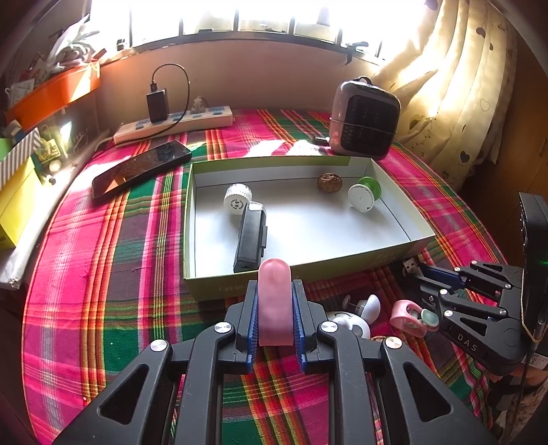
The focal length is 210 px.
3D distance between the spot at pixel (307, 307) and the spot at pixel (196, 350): 5 cm.
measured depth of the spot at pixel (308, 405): 11 cm.
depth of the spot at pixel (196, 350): 6 cm.
